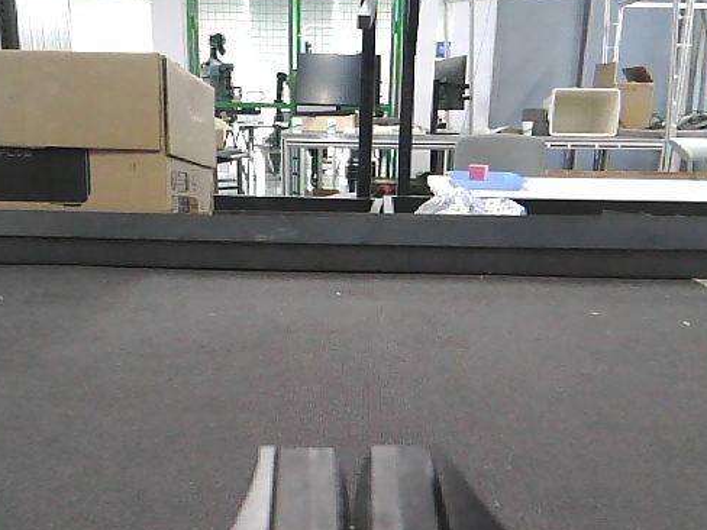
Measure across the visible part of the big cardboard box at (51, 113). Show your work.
Real size ≈ 21.0 cm
Edge pixels: (49, 208), (53, 52)
Size in the image = sqrt((53 - 49)^2 + (208 - 52)^2) = 156 px
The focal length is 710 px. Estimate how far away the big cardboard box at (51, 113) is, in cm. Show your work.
Depth = focal length * real size / size in the image = 710 * 21.0 / 156 = 95.6 cm
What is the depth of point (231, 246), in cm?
98.3
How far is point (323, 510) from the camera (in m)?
0.097
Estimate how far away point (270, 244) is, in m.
0.979
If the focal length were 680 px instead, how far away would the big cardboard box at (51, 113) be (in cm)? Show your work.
Depth = focal length * real size / size in the image = 680 * 21.0 / 156 = 91.5 cm
